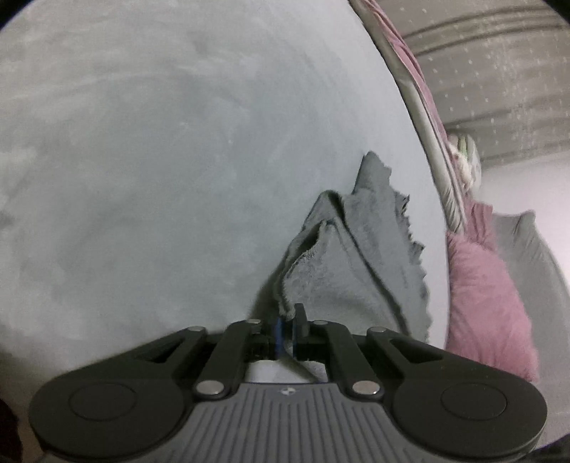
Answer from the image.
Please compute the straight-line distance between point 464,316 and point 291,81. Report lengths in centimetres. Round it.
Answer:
82
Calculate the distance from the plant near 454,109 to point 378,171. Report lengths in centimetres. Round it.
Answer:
no plant in this image
